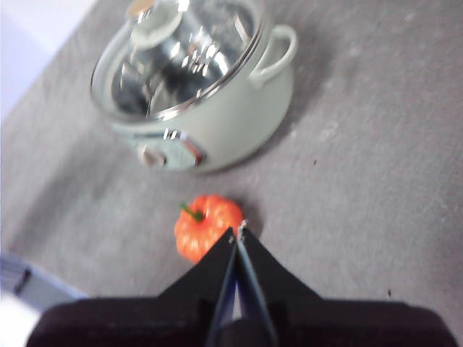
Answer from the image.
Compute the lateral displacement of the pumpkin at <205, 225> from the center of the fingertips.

1.3 inches to the left to line up with the pumpkin at <205, 225>.

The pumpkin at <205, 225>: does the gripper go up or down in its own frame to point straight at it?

In the end effector's frame, pointing straight at the pumpkin at <205, 225> requires the gripper to move down.

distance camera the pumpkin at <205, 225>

14.0 inches or so.

